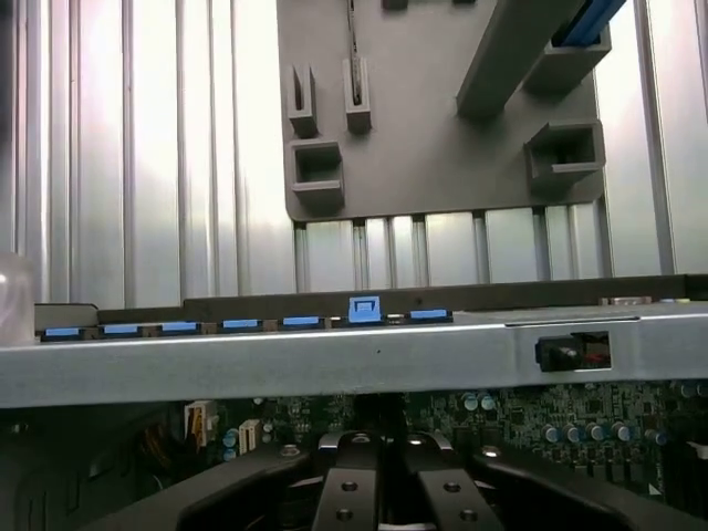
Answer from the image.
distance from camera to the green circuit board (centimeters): 25.5
